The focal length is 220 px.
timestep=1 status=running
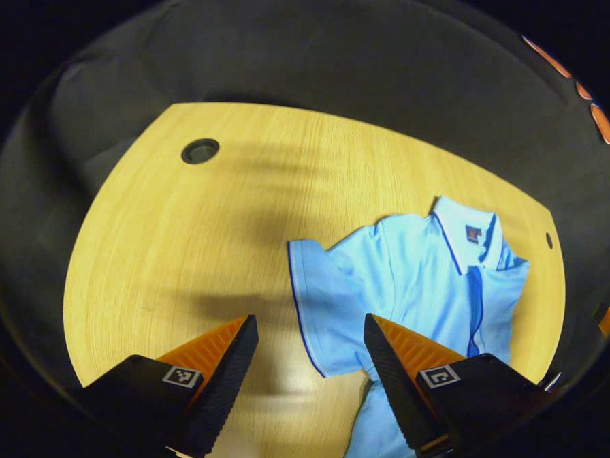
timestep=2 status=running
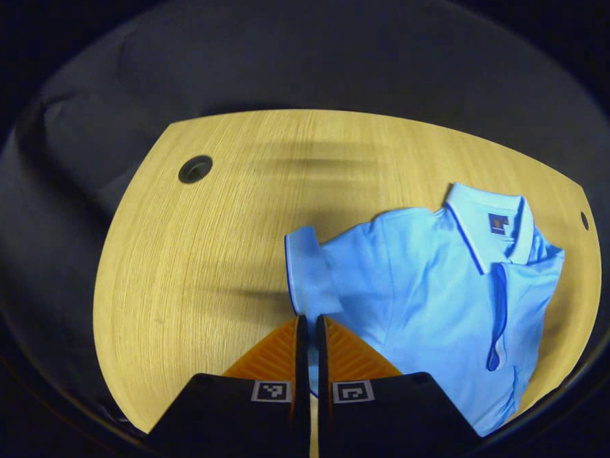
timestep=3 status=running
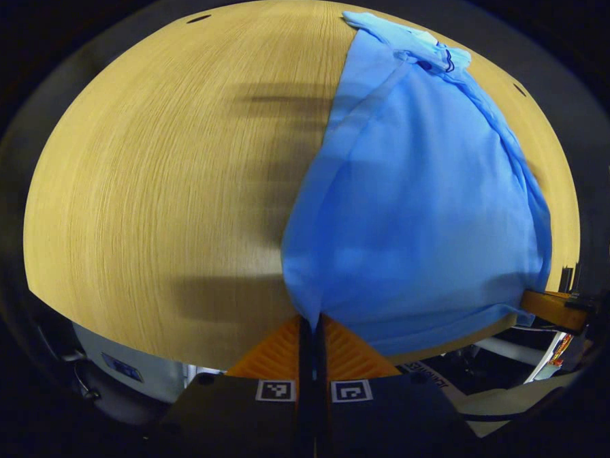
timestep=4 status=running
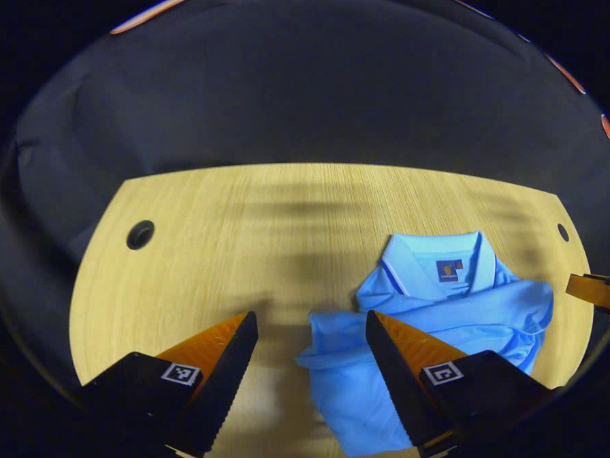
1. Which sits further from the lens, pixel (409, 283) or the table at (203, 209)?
Farther: the table at (203, 209)
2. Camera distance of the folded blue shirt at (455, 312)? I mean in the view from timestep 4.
Estimated at 7.5 in.
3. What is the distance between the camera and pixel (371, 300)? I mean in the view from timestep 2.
Around 7.5 in.
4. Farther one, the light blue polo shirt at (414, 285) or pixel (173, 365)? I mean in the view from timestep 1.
That's the light blue polo shirt at (414, 285).
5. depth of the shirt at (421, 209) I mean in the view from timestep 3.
I'd estimate 6.2 in.
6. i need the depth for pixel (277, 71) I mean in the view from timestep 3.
Approximately 6.5 in.
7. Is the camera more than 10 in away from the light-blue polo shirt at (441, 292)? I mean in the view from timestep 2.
No.
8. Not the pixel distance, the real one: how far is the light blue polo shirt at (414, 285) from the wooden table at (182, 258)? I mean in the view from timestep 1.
Best guess: 10.9 in.
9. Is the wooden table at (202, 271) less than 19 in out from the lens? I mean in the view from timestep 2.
Yes.
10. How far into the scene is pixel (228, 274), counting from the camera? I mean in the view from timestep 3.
Depth: 5.8 in.
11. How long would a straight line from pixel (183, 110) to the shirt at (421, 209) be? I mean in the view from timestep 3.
About 9.4 in.
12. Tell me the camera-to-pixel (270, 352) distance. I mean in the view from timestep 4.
It's roughly 7.8 in from the lens.
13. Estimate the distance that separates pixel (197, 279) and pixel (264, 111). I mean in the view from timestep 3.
Around 6.4 in, point to point.
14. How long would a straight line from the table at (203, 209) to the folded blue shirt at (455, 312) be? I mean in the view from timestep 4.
About 15.3 in, straight-line.
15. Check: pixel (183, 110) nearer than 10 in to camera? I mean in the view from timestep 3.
Yes.
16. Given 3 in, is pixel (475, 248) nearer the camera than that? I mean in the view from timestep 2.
No.
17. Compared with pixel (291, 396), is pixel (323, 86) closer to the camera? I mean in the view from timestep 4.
No.
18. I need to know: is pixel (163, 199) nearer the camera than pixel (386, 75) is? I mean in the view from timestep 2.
No.
